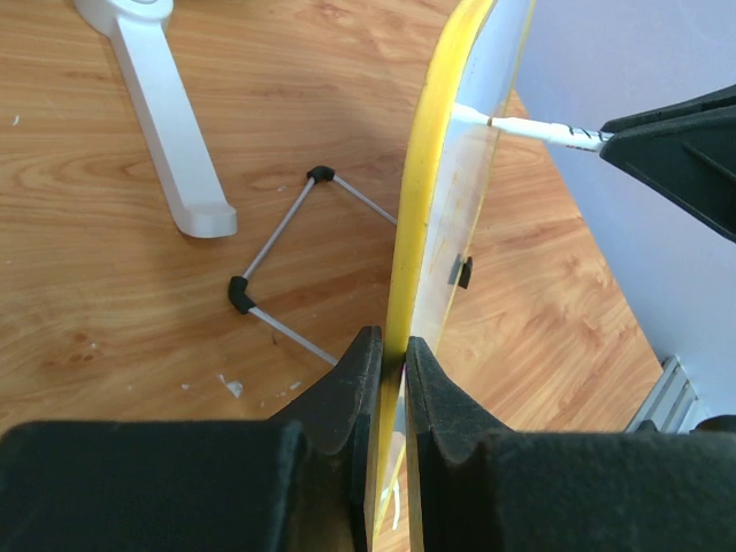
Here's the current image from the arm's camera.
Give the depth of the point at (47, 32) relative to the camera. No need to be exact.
31 cm or so.
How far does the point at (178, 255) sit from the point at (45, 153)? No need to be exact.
About 9 cm apart.
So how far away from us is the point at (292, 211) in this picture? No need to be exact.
Close to 38 cm.
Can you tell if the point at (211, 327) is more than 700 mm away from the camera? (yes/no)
No.
